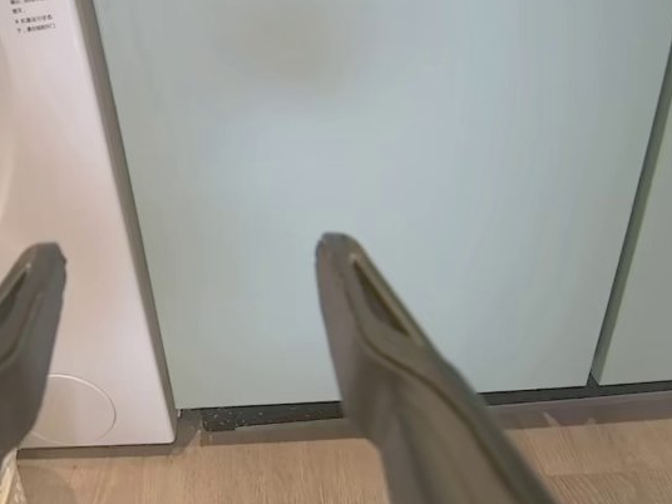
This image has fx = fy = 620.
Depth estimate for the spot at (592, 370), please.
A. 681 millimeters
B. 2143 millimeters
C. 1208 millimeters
A. 681 millimeters
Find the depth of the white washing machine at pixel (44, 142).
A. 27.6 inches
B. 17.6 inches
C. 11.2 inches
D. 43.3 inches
B. 17.6 inches
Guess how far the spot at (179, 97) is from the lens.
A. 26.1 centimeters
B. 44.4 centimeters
B. 44.4 centimeters
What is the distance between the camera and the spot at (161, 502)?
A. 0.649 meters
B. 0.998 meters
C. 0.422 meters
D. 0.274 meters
A. 0.649 meters
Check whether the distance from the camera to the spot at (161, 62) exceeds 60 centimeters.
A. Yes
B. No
B. No
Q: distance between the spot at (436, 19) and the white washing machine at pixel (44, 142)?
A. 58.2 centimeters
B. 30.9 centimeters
B. 30.9 centimeters
